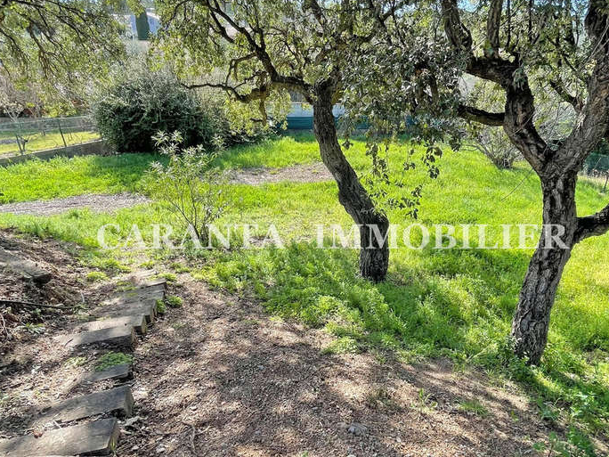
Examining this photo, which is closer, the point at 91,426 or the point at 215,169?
the point at 91,426

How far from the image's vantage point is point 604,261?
6324 millimetres

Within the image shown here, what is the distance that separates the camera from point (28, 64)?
297 inches

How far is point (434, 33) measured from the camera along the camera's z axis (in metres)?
2.98

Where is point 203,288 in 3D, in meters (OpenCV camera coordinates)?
(-1.28, 0.79, 4.87)

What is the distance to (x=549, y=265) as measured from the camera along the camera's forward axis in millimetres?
3406

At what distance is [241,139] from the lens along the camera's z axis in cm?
1536

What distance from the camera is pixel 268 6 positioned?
499 cm

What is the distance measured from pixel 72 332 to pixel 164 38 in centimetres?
440

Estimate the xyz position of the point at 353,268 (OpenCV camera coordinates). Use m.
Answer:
(0.80, 0.64, 5.70)

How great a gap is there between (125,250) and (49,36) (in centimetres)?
409

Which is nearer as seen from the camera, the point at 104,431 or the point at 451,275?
the point at 104,431

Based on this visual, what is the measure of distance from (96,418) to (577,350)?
4.82 m

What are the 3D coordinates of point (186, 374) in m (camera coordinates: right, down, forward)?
(-0.93, 1.18, 3.01)

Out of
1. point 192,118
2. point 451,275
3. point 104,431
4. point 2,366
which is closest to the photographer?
point 104,431

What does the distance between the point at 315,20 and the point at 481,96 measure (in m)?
2.47

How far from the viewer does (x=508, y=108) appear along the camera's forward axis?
329 cm

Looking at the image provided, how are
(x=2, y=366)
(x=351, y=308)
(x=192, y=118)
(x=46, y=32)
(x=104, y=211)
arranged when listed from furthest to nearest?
(x=192, y=118) → (x=104, y=211) → (x=46, y=32) → (x=351, y=308) → (x=2, y=366)

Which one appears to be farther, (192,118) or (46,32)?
(192,118)

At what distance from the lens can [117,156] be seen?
1329cm

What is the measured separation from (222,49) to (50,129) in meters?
13.2

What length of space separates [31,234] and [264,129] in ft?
13.4

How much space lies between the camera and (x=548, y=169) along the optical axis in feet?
10.3
